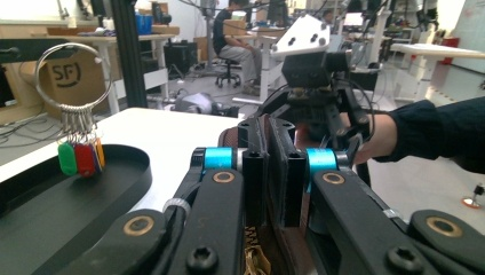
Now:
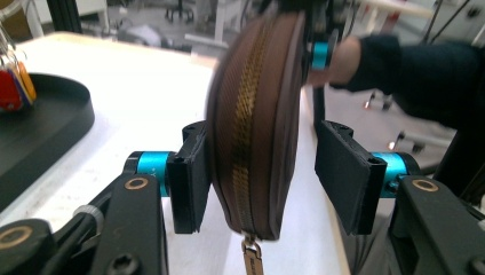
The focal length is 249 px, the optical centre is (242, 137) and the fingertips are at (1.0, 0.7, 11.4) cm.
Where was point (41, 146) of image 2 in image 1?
[108, 207]
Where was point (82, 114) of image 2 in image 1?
[143, 177]
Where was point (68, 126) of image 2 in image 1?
[131, 188]
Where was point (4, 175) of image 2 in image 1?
[79, 233]
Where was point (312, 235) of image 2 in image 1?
out of view
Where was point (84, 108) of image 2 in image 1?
[144, 172]
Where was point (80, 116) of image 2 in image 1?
[142, 179]
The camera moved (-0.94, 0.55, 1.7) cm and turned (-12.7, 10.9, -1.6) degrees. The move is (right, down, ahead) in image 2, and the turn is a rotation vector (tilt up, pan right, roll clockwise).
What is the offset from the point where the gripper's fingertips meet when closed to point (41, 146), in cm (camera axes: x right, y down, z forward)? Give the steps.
Match in image 1: (108, 207)
Lens distortion: small
Corrected for the turn = (108, 207) rotated by (12.7, -10.9, 1.6) degrees = (45, 150)
Disparity in x = 45 − 41 = 4 px, too small to triangulate
Depth ≈ 22.5 cm
Right of the camera ≈ -18.4 cm
Down from the camera ≈ 0.8 cm
Offset = (right, down, depth) − fingertips = (-18.4, 0.8, 22.5) − (1.0, 0.7, 11.4) = (-19.4, 0.1, 11.1) cm
Between the fingers? no
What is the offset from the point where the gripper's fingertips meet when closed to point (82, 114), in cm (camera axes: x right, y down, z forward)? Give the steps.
Match in image 1: (143, 177)
Lens distortion: small
Corrected for the turn = (143, 177) rotated by (12.7, -10.9, 1.6) degrees = (84, 119)
Disparity in y = 119 − 114 = 5 px, too small to triangulate
Depth ≈ 27.5 cm
Right of the camera = (x − centre x) × depth ÷ focal length = (82 − 242) × 27.5 ÷ 249 = -17.7 cm
Down from the camera = (y − centre y) × depth ÷ focal length = (114 − 137) × 27.5 ÷ 249 = -2.5 cm
Offset = (right, down, depth) − fingertips = (-17.7, -2.5, 27.5) − (1.0, 0.7, 11.4) = (-18.7, -3.2, 16.1) cm
Between the fingers? no
